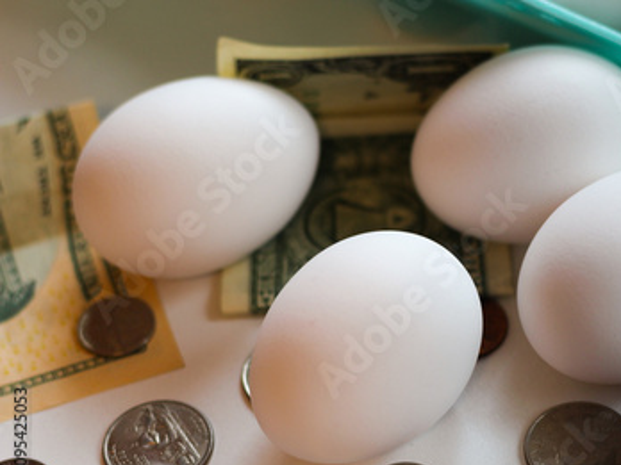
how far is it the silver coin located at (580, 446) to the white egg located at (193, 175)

The distance is about 106 mm.

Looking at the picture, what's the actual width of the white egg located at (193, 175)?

About 44 mm.

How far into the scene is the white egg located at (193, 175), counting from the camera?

Approximately 334 mm.

